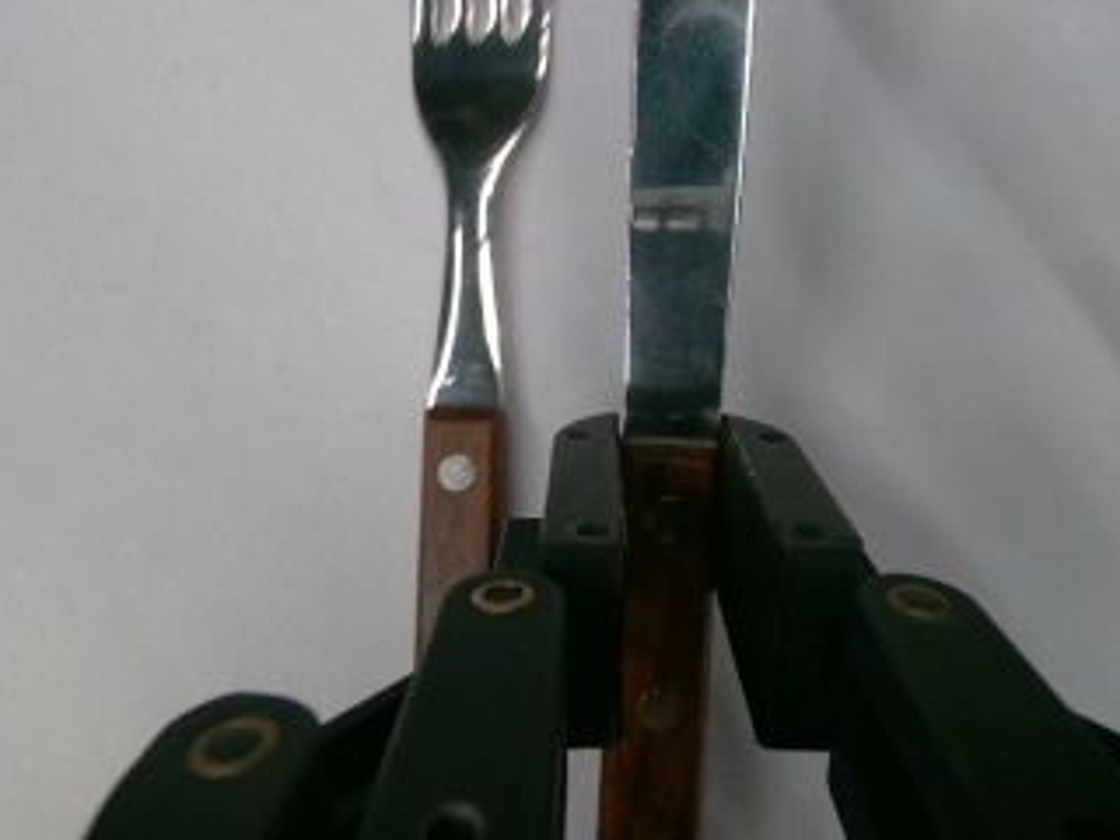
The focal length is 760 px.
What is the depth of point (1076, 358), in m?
0.122
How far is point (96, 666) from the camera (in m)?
0.133
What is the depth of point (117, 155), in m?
0.137
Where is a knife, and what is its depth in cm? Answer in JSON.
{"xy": [691, 43], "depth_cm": 8.4}
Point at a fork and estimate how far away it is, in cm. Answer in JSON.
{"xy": [481, 40], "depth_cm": 13.2}
